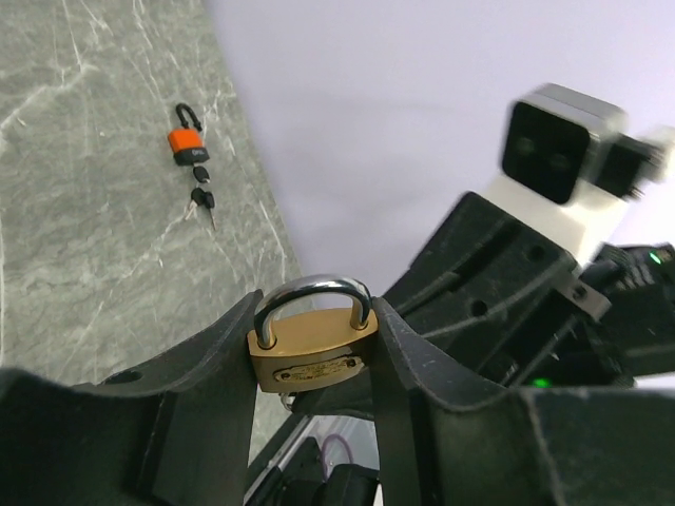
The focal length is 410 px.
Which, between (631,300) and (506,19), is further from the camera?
(506,19)

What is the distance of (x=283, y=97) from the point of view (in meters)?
0.686

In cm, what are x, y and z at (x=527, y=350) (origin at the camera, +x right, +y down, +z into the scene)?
(8.6, 4.2, 18.4)

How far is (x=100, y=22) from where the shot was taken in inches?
18.79

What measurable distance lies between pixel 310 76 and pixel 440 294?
0.578 metres

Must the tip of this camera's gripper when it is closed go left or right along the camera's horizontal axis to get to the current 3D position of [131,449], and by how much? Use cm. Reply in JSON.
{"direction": "left", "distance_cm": 2.1}

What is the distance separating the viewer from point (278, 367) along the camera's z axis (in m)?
0.110

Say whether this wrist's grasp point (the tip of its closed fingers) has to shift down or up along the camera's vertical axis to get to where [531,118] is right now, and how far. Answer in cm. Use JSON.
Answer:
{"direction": "up", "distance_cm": 7.8}

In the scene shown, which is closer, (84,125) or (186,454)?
(186,454)

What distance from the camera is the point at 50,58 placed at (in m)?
0.417

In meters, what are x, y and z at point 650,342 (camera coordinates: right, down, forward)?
(0.165, 0.045, 0.214)

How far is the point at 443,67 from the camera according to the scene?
57.6 centimetres

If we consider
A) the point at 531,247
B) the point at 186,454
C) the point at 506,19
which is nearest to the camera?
the point at 186,454

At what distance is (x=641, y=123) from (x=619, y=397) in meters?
0.620

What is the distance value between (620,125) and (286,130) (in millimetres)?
593

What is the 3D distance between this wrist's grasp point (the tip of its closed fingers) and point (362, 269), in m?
0.577

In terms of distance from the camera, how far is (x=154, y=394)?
60 millimetres

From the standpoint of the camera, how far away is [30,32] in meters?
0.406

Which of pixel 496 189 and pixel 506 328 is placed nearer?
pixel 506 328

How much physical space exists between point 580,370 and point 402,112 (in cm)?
46.9

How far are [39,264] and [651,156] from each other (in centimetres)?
44.4

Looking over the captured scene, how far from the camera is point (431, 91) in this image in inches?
23.28

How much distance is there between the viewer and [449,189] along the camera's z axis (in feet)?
2.046

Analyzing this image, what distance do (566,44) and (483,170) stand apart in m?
0.181

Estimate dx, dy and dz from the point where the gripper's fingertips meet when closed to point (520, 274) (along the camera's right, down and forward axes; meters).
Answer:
(0.080, -0.010, 0.017)

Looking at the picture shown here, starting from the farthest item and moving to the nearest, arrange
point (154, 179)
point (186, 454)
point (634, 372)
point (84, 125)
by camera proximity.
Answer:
point (154, 179) → point (84, 125) → point (634, 372) → point (186, 454)

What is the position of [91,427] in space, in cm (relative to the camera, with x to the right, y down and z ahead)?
(-2.7, 1.9, 4.4)
